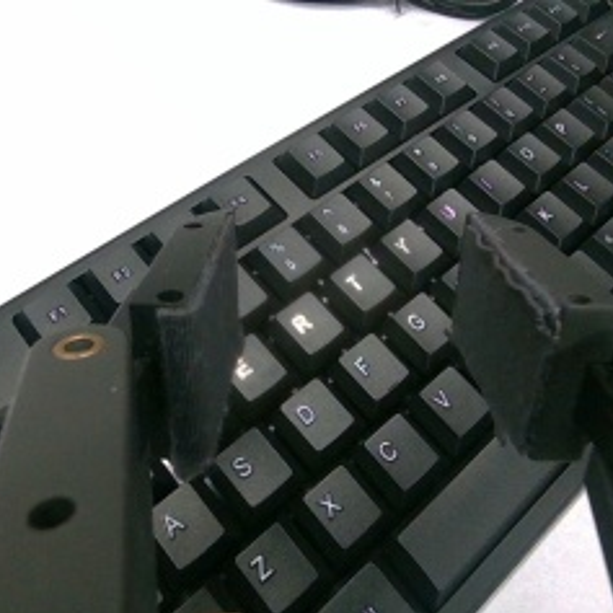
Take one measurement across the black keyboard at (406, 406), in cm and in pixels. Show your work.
True size ≈ 13.0 cm
Edges: (259, 153), (504, 575)
Size in the image = √((504 − 259)² + (575 − 153)²) = 488 px
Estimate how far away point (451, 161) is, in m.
0.170
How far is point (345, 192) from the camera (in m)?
0.166
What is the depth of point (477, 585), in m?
0.122
